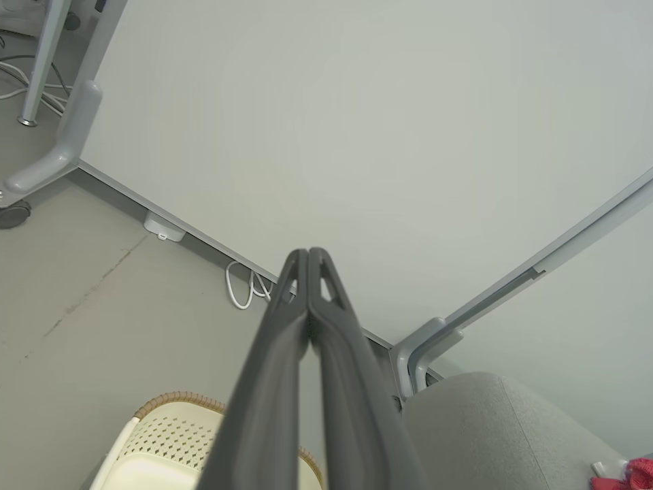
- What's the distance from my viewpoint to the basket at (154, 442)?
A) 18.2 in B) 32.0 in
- A
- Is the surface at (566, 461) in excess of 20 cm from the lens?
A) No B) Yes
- B
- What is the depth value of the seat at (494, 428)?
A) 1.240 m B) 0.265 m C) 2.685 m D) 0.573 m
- D
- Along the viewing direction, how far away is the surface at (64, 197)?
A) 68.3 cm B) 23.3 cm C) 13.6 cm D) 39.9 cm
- A
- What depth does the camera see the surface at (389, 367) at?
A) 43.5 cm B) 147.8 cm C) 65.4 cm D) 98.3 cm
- D
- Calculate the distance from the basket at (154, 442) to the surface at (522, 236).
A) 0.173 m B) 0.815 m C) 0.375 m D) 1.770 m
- B
